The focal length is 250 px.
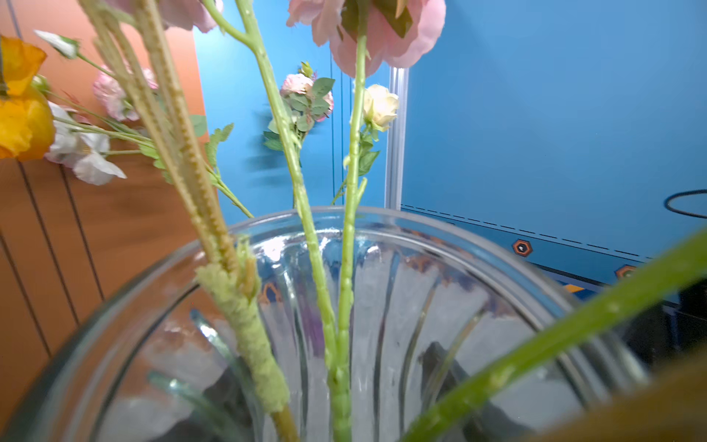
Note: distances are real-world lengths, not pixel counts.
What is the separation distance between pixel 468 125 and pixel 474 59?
0.16 meters

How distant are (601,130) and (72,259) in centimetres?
100.2

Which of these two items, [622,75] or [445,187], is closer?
[622,75]

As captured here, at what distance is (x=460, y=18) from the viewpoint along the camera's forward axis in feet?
2.18

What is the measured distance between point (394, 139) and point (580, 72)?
470mm

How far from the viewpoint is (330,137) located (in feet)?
2.27

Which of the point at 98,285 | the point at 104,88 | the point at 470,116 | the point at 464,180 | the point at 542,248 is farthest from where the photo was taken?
the point at 464,180

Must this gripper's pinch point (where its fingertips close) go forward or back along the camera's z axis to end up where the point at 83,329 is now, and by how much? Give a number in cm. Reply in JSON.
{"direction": "back", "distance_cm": 2.7}

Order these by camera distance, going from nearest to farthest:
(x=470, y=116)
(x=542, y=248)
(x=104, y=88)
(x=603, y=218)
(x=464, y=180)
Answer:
(x=104, y=88) → (x=603, y=218) → (x=542, y=248) → (x=470, y=116) → (x=464, y=180)

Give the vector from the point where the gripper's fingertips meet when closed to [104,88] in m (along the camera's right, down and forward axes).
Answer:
(-0.299, -0.200, 0.214)

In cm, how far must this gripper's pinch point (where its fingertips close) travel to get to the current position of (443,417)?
3.7

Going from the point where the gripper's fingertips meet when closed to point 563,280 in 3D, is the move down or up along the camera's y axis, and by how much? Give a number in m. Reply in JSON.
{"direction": "down", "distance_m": 0.099}

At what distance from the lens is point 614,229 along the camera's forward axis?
0.54m

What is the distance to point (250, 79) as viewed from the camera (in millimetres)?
511

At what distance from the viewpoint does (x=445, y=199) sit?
2.609 feet

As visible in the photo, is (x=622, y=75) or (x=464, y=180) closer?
(x=622, y=75)

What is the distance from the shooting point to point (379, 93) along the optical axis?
43.4cm

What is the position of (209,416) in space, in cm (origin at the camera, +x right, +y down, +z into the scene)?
(-3.4, 4.8, 6.3)

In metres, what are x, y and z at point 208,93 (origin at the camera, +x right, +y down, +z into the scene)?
(-0.254, -0.217, 0.464)

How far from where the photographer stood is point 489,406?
73 millimetres

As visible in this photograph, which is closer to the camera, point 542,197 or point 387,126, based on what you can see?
point 387,126

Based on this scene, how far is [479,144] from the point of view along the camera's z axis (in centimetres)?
69.3

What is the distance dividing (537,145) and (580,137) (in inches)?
2.97

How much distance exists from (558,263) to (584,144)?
0.881ft

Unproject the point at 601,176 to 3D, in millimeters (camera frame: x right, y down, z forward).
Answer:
(558, -80, 536)

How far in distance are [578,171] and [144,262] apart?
3.003ft

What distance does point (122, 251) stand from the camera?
42.1cm
